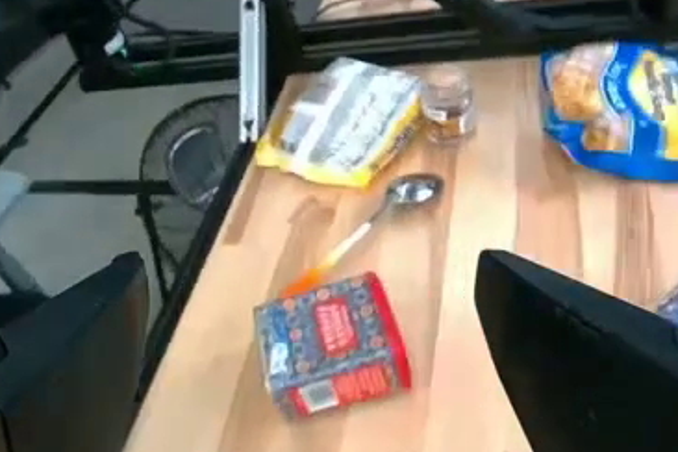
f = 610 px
Estimate how far the spoon near (414, 189) sits to the left or right of the gripper tips. A rough figure will do. Write numbers in words.
Ten centimetres right.

Move the end effector until it points at the box near (328, 332) — how far in each direction, sideways and vertical? A rough figure will do. Write numbers in words.
Three centimetres right, fifteen centimetres down.

What's the horizontal offset of the small jar near (447, 95) from the tool tip in this view? A rough figure will do. Write numbers in words.
Thirteen centimetres right.

Where along the depth axis is the spoon near (414, 189), counting from the camera? A rough figure will do. Write numbers in words.
Forty-seven centimetres.

